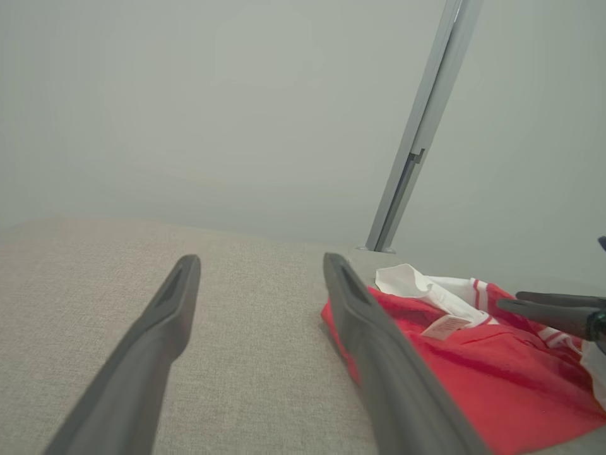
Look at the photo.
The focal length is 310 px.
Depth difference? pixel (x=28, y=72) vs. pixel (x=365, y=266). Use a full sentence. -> From the viewpoint, pixel (x=28, y=72) is farther than pixel (x=365, y=266) by approximately 87 millimeters.
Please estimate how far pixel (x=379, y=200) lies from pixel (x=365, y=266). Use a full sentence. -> The segment joining pixel (x=379, y=200) and pixel (x=365, y=266) has a length of 376 millimeters.
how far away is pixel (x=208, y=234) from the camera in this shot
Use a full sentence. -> Judging by eye, pixel (x=208, y=234) is 451 millimeters from the camera.
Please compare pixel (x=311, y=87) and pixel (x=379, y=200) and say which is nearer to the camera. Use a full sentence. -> When pixel (x=311, y=87) and pixel (x=379, y=200) are compared by distance to the camera, the closer is pixel (x=311, y=87).
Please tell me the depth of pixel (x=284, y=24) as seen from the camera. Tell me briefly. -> The camera depth at pixel (x=284, y=24) is 587 millimeters.
